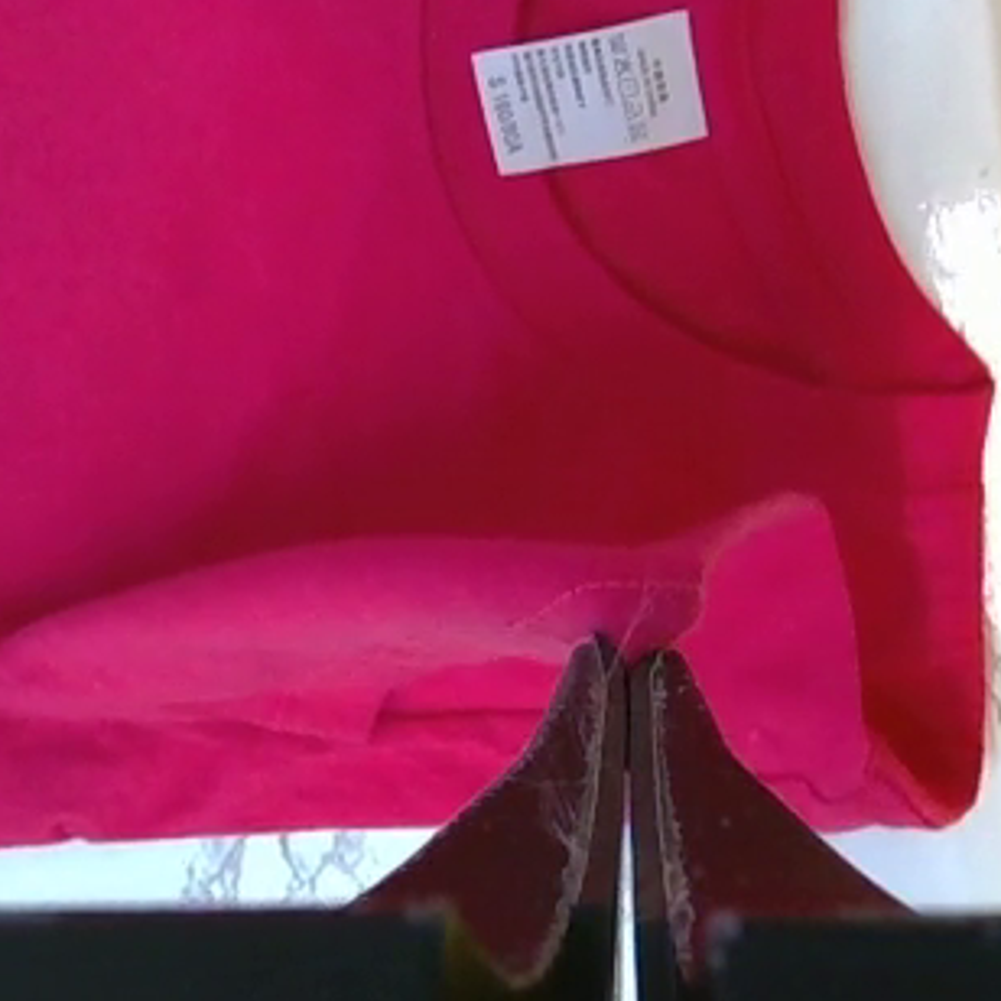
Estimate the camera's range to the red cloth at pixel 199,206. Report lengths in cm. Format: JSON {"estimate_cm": 26.9}
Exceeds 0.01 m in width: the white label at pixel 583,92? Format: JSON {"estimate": true}
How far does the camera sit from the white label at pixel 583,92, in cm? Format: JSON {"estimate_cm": 25.2}
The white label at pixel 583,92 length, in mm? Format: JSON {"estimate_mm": 43}
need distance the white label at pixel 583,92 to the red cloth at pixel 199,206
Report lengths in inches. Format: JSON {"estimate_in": 3.4}
